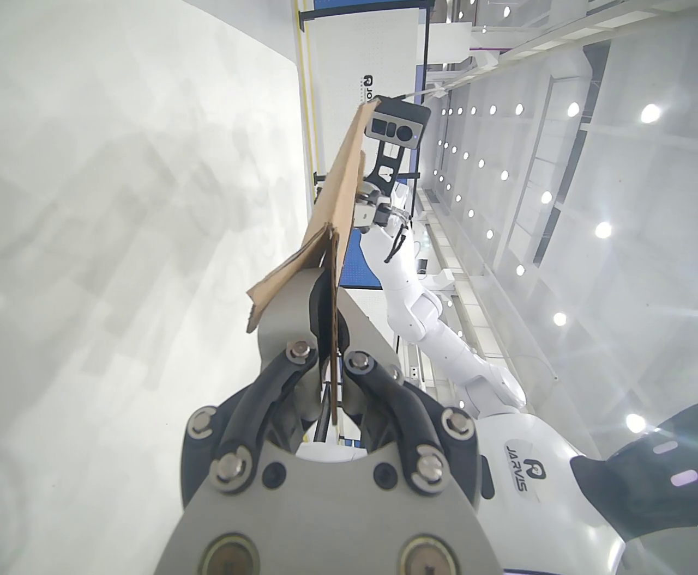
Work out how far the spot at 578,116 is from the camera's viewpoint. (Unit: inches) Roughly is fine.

Somewhere near 141 inches.

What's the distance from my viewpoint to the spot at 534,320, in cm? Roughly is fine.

The camera is 437 centimetres from the spot at 534,320.

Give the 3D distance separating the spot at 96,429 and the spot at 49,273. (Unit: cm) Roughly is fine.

They're about 11 centimetres apart.

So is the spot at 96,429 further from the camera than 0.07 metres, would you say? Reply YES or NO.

YES

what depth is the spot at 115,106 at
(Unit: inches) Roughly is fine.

Close to 7 inches.

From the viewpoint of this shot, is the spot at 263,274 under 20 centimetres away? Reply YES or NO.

NO

